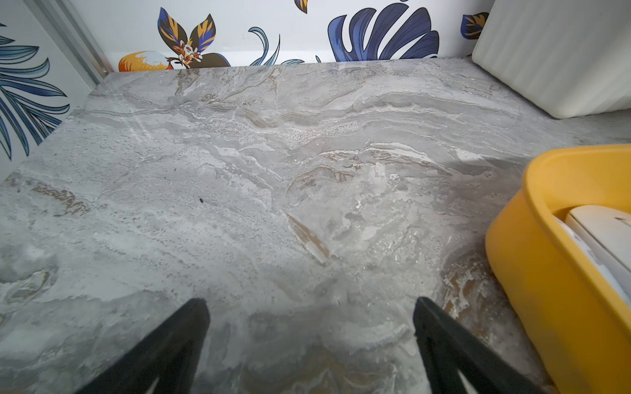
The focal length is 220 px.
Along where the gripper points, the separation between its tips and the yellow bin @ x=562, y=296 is 0.011 m.
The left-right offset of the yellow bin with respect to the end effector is 0.121 m right.
